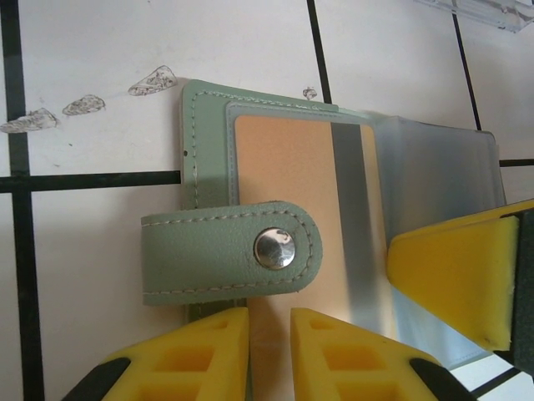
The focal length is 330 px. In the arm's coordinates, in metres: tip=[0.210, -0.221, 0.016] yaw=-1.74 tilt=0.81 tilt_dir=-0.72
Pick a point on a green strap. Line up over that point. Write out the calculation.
Green strap: at (209, 255)
Spot straight below the gripper: (266, 321)
Error right in the image ≈ -0.022 m
Error up in the image ≈ 0.018 m
Image right, in the arm's axes = (cos(yaw), sin(yaw)) = (cos(-1.74), sin(-1.74)) = (-0.168, -0.986)
Image up, in the arm's axes = (-sin(yaw), cos(yaw)) = (0.986, -0.168)
Move = error right · image right + error up · image up = -0.022 · (-0.168, -0.986) + 0.018 · (0.986, -0.168) = (0.021, 0.019) m
Goal = tip + move = (0.210, -0.221) + (0.021, 0.019) = (0.231, -0.202) m
Length of the move = √(0.021² + 0.019²) = 0.028 m
Lined up to begin with (within 0.02 m)? 0.028 ≥ 0.02, so no
